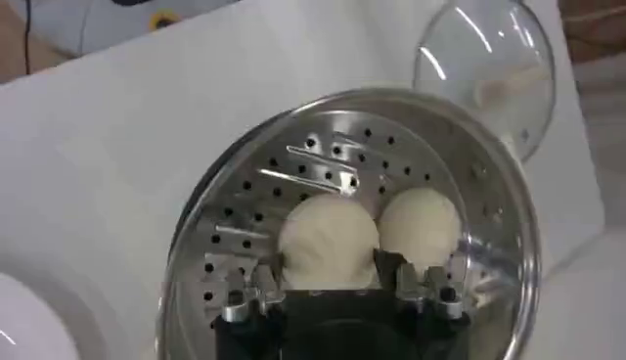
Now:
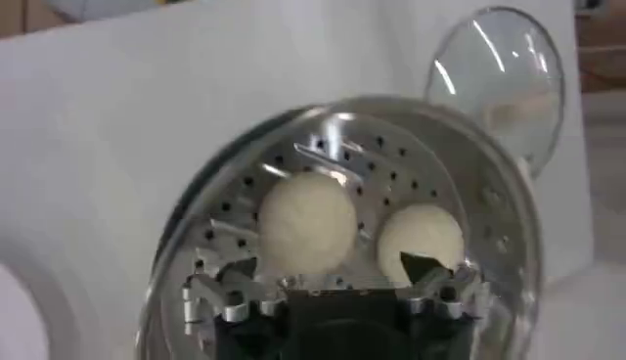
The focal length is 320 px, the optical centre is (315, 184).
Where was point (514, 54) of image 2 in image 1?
[500, 33]
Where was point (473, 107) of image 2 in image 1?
[464, 89]
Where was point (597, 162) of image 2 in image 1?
[600, 131]
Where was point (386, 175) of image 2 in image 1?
[378, 165]
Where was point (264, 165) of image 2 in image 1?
[260, 169]
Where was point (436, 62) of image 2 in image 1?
[422, 48]
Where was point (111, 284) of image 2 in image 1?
[130, 296]
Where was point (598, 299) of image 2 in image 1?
[611, 267]
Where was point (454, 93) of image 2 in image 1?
[442, 78]
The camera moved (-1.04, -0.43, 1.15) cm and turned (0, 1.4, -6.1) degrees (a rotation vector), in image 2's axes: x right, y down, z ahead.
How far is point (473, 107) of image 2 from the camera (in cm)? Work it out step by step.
Match in image 1: (464, 89)
Lens distortion: small
Corrected for the turn = (464, 89) rotated by (0, -1.4, 6.1) degrees = (464, 106)
Disparity in x = 464 - 473 = -9 px, too small to triangulate
Depth ≈ 49.3 cm
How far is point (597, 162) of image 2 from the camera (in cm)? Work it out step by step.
Match in image 1: (600, 131)
Lens distortion: small
Corrected for the turn = (600, 131) rotated by (0, -1.4, 6.1) degrees = (590, 162)
Disparity in x = 590 - 597 = -7 px, too small to triangulate
Depth ≈ 97.4 cm
